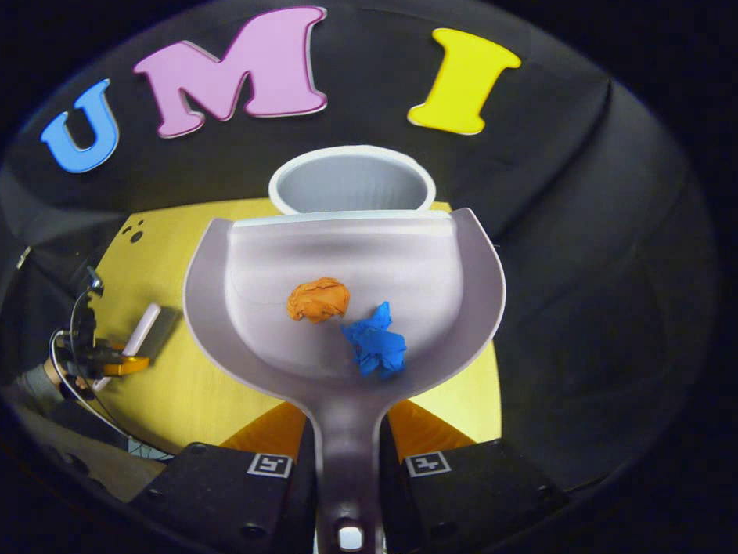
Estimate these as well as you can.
Estimate how far from the lens the dustpan located at <349, 254> is. Give it in inches. Digits only.
Answer: 7.5
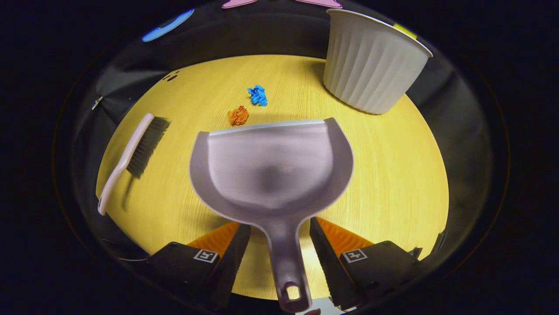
Estimate how far from the lens the gray dustpan located at <270, 166> is. Give it in inches. Digits only.
Answer: 7.1
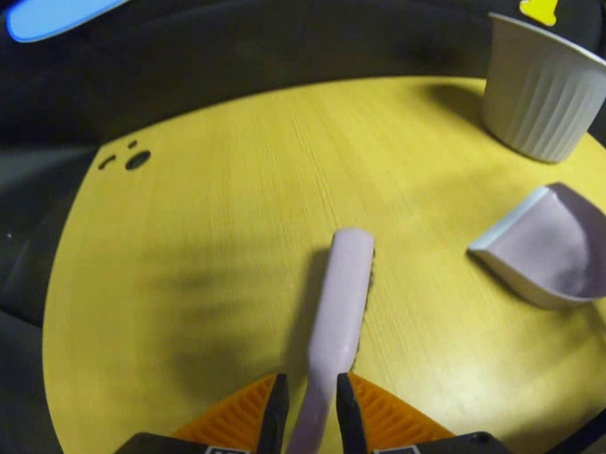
Estimate how far from the lens the yellow wooden table located at <236, 218> is. Give it in inches. Digits only.
Answer: 11.8
